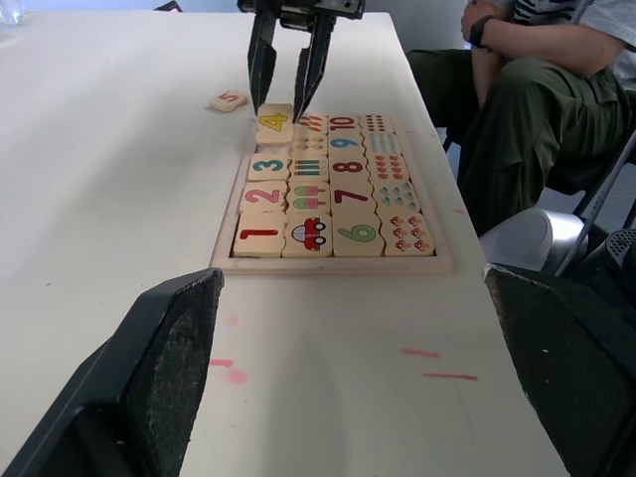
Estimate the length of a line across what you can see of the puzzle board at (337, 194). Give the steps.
True size: about 13.5 cm
Edges: (231, 194), (427, 194)
Size in pixels = 427 - 231 = 196 px
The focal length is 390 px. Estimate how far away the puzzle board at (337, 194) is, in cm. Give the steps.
Depth = focal length * true size / size in pixels = 390 * 13.5 / 196 = 26.9 cm
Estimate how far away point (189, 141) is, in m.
0.33
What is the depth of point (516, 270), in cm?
9.2
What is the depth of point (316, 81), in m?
0.31
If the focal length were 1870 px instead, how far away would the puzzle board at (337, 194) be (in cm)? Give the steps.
Depth = focal length * true size / size in pixels = 1870 * 13.5 / 196 = 128.8 cm
